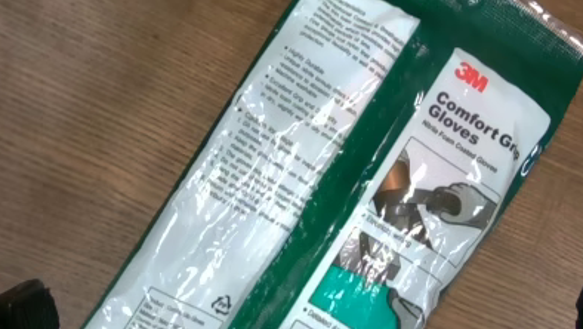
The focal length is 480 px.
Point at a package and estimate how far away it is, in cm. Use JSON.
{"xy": [375, 144], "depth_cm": 22.0}
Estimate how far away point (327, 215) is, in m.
0.213
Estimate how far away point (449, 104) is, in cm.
22.7
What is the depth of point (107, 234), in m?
0.207
